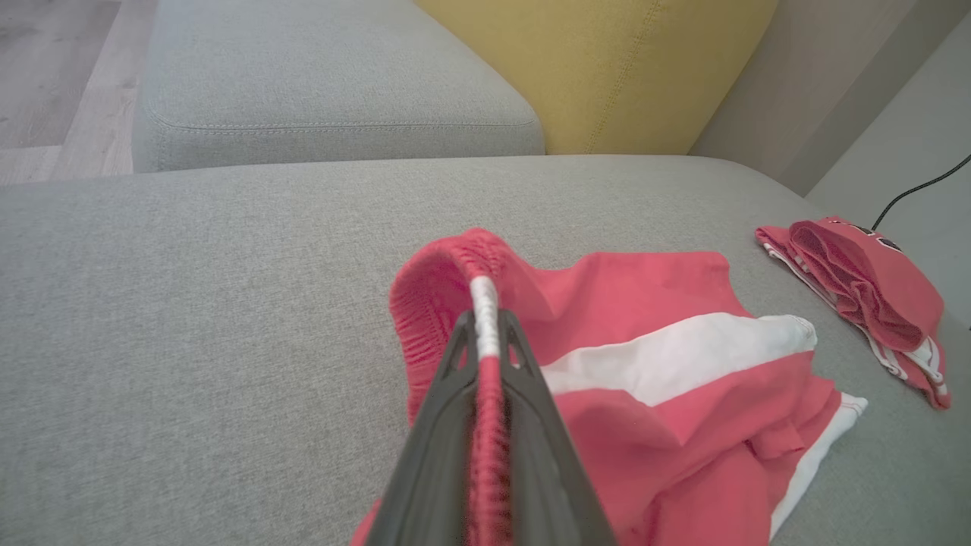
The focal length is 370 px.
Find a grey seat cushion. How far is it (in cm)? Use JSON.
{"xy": [288, 80], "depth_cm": 44.9}
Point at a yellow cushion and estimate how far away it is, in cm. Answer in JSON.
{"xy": [622, 67], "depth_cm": 54.1}
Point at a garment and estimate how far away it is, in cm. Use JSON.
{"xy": [706, 422], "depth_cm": 17.5}
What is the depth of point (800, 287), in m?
0.339
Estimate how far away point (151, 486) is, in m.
0.138
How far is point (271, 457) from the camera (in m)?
0.154
